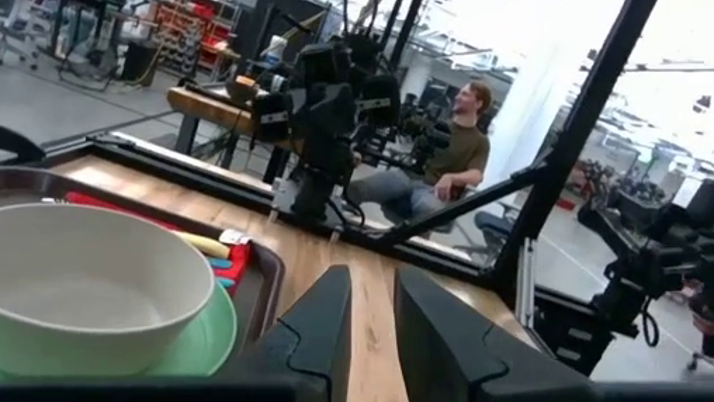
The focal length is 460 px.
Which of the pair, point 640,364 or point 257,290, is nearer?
point 257,290

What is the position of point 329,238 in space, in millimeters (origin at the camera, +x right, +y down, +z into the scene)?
(-47, 63, 766)

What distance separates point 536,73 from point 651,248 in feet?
13.99

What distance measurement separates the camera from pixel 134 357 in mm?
274

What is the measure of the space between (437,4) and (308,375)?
519.2cm

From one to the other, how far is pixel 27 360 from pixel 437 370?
27.9 cm

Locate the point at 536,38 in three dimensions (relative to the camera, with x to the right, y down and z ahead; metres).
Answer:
(1.793, -1.628, 4.671)

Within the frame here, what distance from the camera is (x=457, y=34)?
4.83 metres

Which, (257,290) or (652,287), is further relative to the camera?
(652,287)

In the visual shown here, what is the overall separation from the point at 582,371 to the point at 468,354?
0.93 meters

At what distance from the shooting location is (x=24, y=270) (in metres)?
0.33

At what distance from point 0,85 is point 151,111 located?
51.48 inches

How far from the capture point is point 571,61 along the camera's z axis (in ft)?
14.27

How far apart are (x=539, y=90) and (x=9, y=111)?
4.70 meters

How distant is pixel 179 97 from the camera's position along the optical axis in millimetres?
1775

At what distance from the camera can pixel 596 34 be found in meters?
4.18

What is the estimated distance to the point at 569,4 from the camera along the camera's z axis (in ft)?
14.56

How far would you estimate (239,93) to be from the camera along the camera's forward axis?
205.1cm

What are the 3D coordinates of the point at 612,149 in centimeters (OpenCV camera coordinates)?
(232.4, -46.6, 425.4)

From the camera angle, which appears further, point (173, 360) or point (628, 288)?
point (628, 288)

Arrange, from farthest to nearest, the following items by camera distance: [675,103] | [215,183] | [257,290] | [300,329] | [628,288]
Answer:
[675,103] > [628,288] > [215,183] > [257,290] > [300,329]

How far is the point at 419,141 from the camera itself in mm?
1881

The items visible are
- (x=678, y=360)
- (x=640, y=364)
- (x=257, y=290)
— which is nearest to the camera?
(x=257, y=290)
